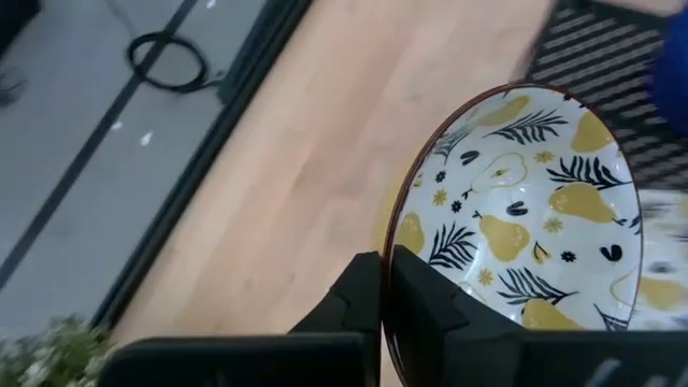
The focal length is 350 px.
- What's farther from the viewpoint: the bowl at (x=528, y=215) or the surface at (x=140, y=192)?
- The surface at (x=140, y=192).
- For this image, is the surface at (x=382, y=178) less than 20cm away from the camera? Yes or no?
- No.
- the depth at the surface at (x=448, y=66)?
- 45.2cm.
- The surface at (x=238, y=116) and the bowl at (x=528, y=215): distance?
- 40.4cm.
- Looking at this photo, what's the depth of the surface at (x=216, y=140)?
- 45.4cm.
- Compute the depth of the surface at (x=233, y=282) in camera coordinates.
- 41.2cm.
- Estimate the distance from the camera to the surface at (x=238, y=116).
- 46.6cm.
